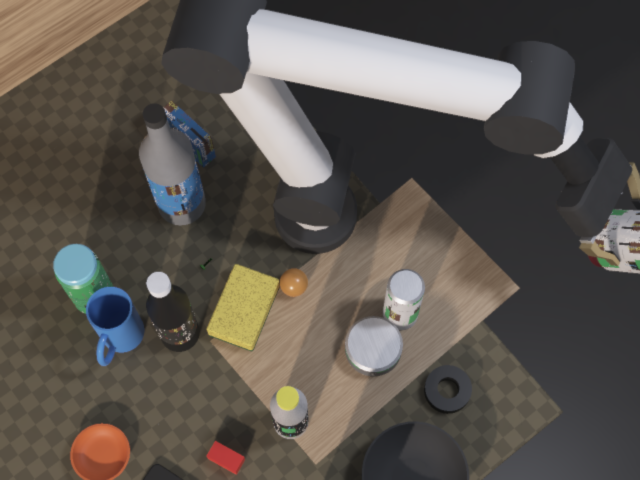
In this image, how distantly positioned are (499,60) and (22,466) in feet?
2.891

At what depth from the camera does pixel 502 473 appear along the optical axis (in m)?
2.489

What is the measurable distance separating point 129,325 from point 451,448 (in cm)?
49.0

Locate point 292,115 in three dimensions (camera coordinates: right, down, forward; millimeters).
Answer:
(-35, -160, 1417)

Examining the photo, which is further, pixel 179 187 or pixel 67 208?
pixel 67 208

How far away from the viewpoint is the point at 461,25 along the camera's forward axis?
9.564 ft

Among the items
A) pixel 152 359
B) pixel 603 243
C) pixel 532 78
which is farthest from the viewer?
pixel 152 359

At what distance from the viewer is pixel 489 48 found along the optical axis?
288.9cm

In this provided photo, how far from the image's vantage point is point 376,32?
2.909 m

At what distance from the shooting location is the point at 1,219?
1.736 meters

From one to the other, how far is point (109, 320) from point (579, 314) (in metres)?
1.336

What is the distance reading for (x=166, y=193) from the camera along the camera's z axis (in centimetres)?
161.6

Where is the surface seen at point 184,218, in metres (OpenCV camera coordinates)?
(-0.209, -0.033, 1.707)

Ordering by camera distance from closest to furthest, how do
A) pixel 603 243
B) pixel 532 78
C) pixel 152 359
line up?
pixel 532 78 < pixel 603 243 < pixel 152 359

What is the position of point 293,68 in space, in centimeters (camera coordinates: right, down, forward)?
(-3.1, -19.9, 128.0)

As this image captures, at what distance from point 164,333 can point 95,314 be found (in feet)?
0.382

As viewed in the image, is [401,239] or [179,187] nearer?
[179,187]

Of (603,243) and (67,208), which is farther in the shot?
(67,208)

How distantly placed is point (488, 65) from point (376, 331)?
468mm

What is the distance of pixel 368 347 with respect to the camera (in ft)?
5.316

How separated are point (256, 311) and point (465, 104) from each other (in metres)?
0.491

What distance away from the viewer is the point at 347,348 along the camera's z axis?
1621mm

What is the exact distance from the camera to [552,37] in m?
2.900
